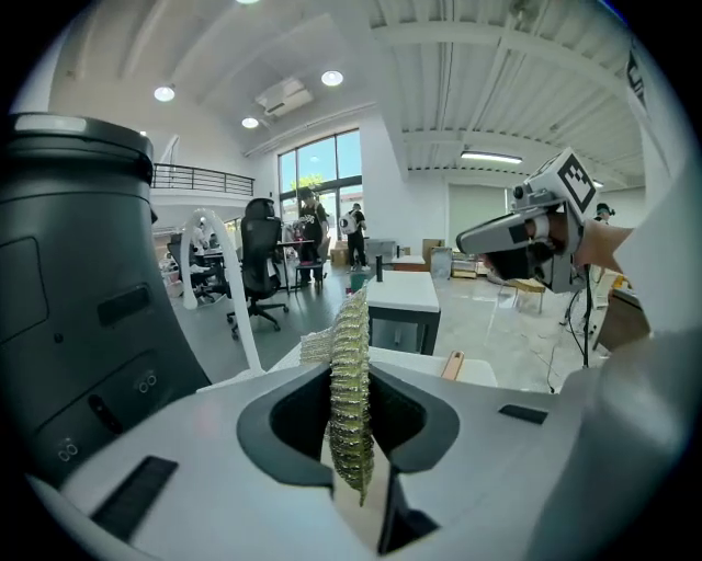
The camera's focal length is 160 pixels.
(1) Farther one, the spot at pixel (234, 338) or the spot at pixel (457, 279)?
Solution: spot at pixel (457, 279)
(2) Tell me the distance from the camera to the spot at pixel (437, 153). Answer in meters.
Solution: 2.76
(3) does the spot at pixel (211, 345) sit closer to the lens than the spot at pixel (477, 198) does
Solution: Yes
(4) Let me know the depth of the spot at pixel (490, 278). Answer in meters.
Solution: 3.37
